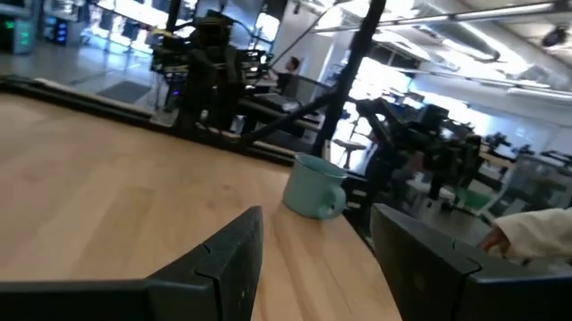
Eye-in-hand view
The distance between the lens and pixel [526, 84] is 457.2 centimeters.
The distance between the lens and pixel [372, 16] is 69.9 centimeters.
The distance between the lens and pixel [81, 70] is 400.5 centimeters.
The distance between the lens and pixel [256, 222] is 9.0 centimeters.
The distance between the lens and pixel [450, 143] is 72.8 centimeters.
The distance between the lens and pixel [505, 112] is 469.1 centimeters.
